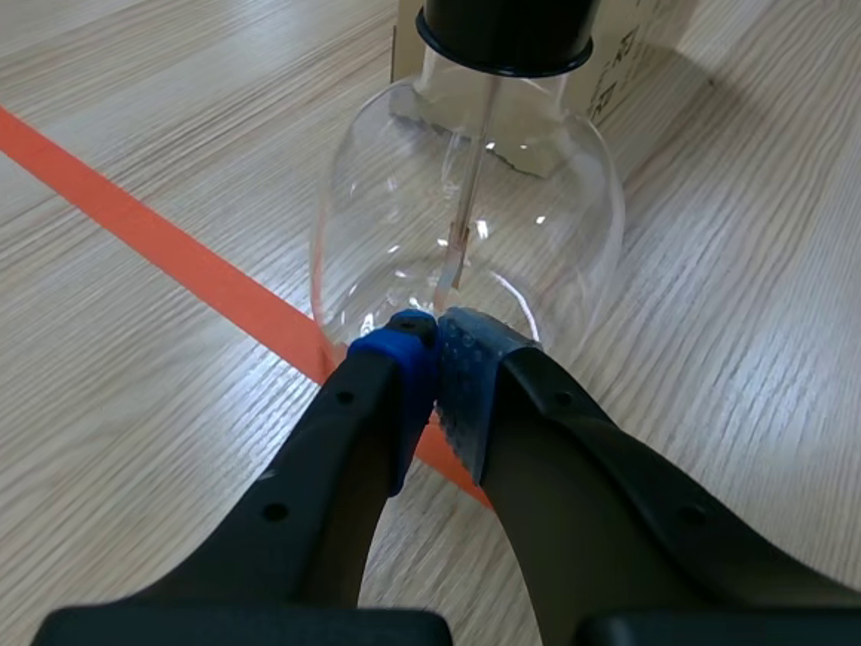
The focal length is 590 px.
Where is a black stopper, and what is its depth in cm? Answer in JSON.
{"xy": [512, 5], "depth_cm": 11.3}
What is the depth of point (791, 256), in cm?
25.7
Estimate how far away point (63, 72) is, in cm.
31.6
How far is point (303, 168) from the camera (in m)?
0.275
